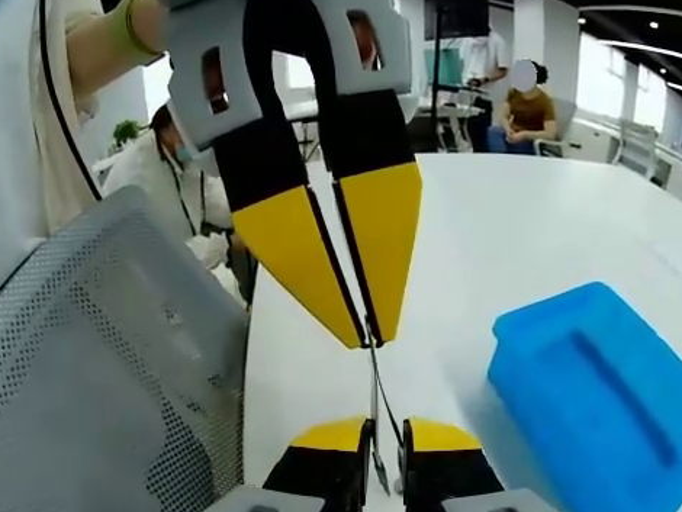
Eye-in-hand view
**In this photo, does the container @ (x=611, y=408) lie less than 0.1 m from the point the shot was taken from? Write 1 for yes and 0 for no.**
0

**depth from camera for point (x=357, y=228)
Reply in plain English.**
I'd say 0.075 m.

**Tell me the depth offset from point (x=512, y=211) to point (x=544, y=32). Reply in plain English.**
Just about 1.815 m.

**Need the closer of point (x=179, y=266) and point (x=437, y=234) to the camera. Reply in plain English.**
That would be point (x=179, y=266).

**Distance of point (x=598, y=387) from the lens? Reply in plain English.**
The camera is 0.150 m from point (x=598, y=387).

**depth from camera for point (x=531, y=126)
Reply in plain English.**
I'd estimate 1.641 m.

